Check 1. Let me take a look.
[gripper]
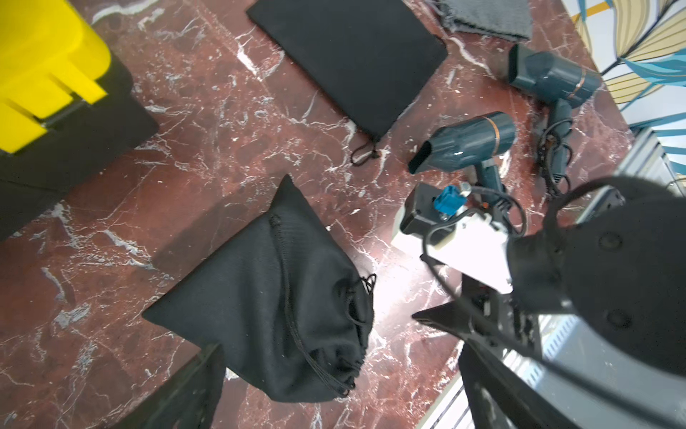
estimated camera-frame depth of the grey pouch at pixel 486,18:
17 in
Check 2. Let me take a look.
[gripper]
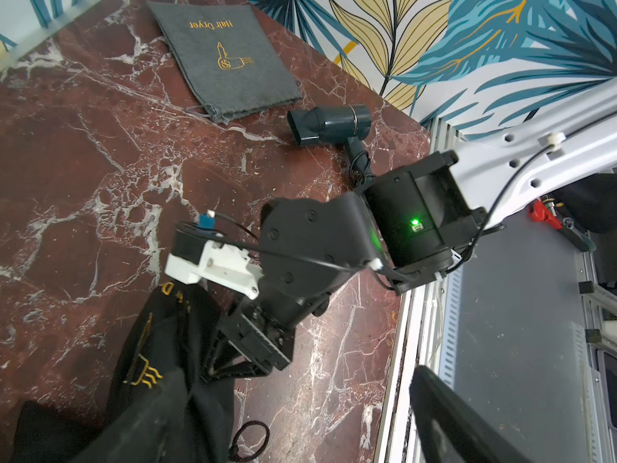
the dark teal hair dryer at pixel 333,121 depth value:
19 in
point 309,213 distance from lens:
6 in
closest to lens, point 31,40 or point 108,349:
point 108,349
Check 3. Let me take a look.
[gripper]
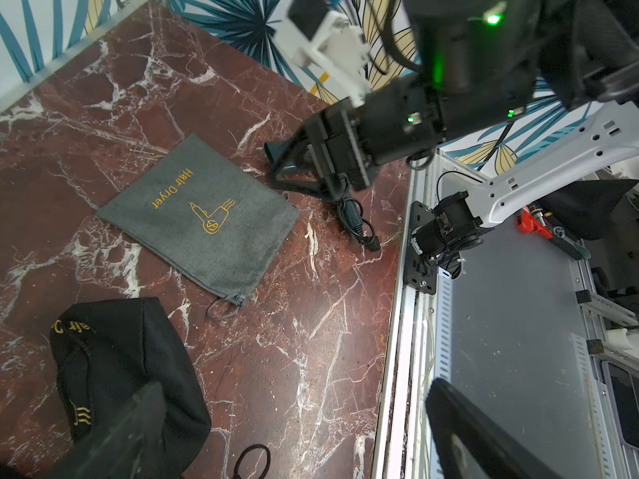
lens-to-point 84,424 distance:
9 in
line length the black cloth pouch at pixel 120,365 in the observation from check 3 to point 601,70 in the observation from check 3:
17 in
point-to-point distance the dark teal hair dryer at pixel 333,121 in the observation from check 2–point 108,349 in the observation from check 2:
18 in
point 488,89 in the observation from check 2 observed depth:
25 in
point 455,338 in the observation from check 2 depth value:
20 in
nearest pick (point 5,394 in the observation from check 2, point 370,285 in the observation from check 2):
point 5,394 in the observation from check 2
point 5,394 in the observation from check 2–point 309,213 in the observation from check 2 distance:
15 in
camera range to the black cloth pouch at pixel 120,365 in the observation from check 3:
10 in
